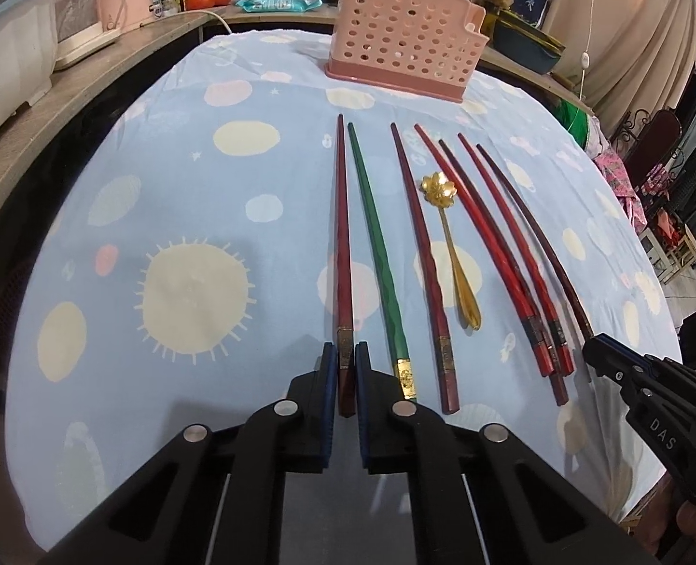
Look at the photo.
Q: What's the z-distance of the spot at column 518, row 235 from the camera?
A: Estimated at 0.202 m.
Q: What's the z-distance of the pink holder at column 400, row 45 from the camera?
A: Estimated at 0.255 m.
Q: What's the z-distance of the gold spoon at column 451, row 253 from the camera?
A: Estimated at 0.183 m.
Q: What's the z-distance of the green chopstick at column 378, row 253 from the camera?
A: Estimated at 0.171 m.
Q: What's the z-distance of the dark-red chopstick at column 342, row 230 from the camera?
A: Estimated at 0.174 m.
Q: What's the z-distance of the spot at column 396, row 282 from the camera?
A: Estimated at 0.165 m.
